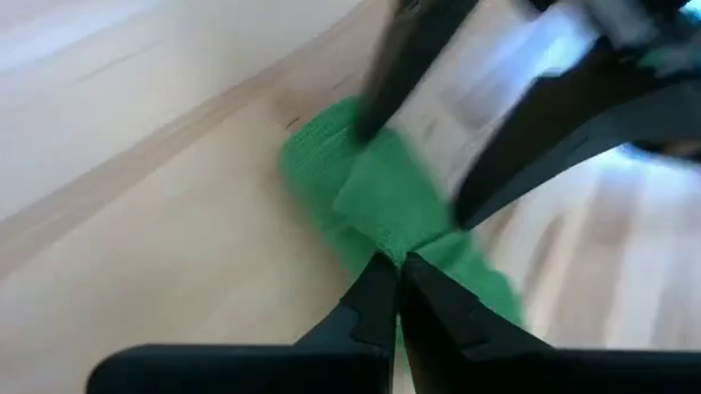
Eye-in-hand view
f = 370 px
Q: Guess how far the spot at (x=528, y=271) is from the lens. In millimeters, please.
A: 195 mm
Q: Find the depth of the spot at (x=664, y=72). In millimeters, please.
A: 113 mm
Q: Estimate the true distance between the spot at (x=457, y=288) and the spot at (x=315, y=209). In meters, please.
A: 0.065 m
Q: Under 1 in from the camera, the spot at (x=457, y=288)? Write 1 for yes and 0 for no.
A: 0
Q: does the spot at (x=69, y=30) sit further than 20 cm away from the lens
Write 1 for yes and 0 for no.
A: 0
